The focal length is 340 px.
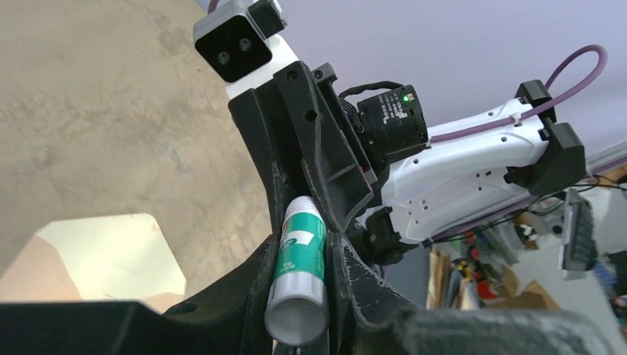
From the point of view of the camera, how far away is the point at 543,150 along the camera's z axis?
0.358 meters

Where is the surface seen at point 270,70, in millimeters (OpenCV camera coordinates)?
(-30, -75, 244)

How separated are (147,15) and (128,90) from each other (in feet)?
0.604

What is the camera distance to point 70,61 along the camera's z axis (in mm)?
452

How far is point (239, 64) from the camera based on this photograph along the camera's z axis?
24.1 centimetres

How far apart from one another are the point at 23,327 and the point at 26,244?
0.386 meters

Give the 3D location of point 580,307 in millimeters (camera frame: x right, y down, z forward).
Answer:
(1942, 944, 2388)

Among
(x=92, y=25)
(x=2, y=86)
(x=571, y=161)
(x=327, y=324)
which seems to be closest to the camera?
(x=327, y=324)

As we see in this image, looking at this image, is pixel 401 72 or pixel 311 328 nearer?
pixel 311 328

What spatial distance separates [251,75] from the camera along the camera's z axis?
24.5cm

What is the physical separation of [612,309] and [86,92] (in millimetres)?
3179

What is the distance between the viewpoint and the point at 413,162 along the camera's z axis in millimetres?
374

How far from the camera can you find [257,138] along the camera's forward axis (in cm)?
21.4

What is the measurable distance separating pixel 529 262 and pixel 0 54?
3115 millimetres

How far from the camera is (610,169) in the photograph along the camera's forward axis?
2.302ft

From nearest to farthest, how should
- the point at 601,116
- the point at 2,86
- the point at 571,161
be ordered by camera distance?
the point at 571,161 → the point at 2,86 → the point at 601,116

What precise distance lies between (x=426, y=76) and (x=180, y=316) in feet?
2.421

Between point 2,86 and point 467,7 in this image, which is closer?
point 2,86

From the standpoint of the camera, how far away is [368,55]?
71.8 centimetres

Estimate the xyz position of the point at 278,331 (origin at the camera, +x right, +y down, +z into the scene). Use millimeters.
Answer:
(-10, 46, 102)

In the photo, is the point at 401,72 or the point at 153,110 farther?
the point at 401,72

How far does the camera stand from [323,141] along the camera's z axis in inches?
8.18

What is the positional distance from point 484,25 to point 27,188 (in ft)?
2.396
